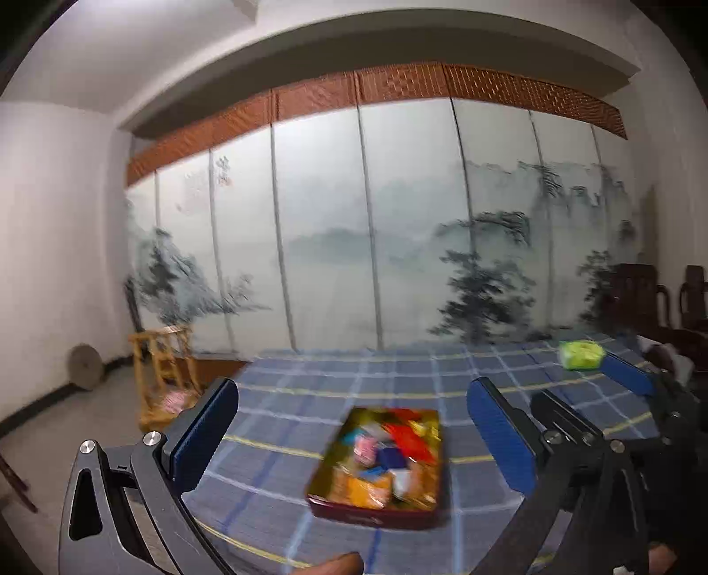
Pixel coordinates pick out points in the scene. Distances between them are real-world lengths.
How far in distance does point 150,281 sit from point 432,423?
212.5cm

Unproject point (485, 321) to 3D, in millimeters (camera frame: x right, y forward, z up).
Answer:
(686, 1288, -109)

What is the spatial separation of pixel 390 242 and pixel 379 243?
0.060 m

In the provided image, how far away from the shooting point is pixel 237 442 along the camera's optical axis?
460 millimetres

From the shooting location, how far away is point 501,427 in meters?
0.077

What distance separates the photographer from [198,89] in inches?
73.86

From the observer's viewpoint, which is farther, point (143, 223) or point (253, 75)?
point (253, 75)

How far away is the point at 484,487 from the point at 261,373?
685 mm

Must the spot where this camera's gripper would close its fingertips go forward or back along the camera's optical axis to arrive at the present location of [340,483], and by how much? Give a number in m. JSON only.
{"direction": "forward", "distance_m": 0.206}

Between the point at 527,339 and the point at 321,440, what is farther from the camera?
the point at 527,339

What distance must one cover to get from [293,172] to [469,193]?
914 mm

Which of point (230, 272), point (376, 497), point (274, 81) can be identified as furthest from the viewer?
point (274, 81)

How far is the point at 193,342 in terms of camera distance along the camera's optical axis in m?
1.746

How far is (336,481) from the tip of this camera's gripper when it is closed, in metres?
0.318

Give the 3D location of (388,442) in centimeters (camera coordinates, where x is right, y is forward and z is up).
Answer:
(6.3, 42.2, -24.6)

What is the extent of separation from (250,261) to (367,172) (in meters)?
0.821

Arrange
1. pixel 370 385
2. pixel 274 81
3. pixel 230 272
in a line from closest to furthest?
pixel 370 385 → pixel 230 272 → pixel 274 81

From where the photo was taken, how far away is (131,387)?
189.2cm

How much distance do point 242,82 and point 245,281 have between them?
7.410 feet

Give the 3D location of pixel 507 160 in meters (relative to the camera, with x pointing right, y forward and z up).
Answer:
(0.798, 1.100, 0.722)

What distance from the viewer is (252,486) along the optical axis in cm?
34.7

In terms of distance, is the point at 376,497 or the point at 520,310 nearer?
the point at 376,497

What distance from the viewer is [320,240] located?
1.379m

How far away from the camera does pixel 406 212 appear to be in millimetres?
1260

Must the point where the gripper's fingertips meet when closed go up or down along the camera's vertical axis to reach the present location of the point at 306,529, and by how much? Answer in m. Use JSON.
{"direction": "down", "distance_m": 0.277}

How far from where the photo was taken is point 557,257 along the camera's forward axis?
1.176 m

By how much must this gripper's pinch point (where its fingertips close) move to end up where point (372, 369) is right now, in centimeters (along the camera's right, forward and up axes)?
(5.8, 63.3, -16.4)
